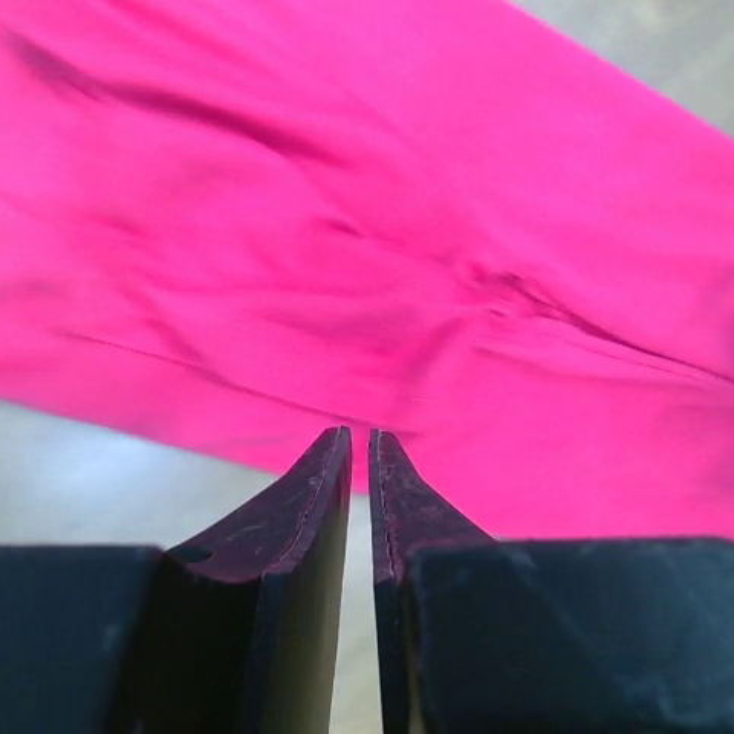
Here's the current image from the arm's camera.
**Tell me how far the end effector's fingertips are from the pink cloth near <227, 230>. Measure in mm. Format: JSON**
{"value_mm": 127}

